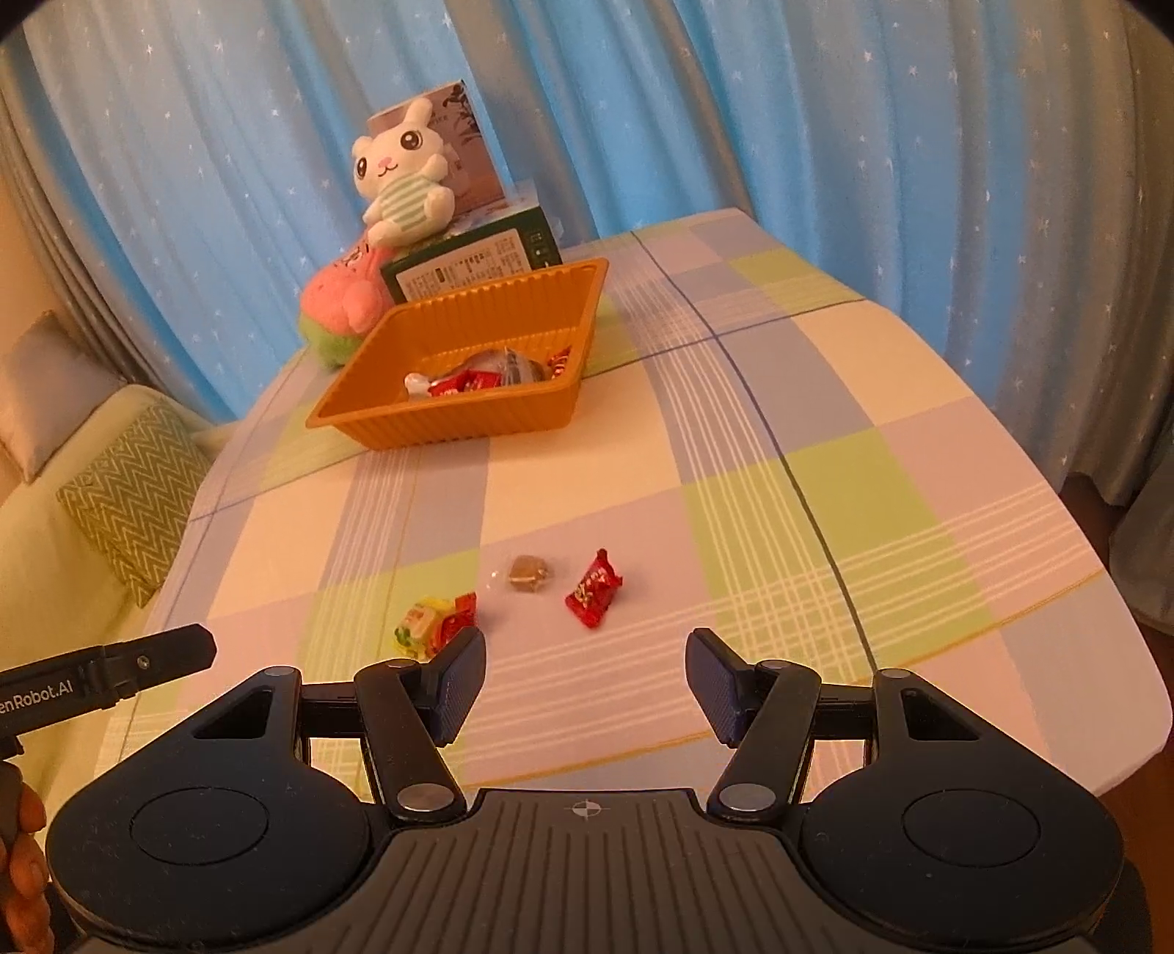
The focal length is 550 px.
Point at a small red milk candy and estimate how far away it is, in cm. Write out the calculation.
Pixel: (596, 588)
Edges: (578, 617), (612, 568)
Size in the image = √((612 - 578)² + (617 - 568)²) = 60 px
Actual size ≈ 3.6 cm
Distance from the camera = focal length × actual size / size in the image = 550 × 3.6 / 60 = 33.0 cm
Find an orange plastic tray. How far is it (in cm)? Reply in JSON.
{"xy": [540, 312], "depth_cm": 55.4}
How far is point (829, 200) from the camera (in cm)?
75.4
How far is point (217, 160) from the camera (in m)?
0.784
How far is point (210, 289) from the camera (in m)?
1.055
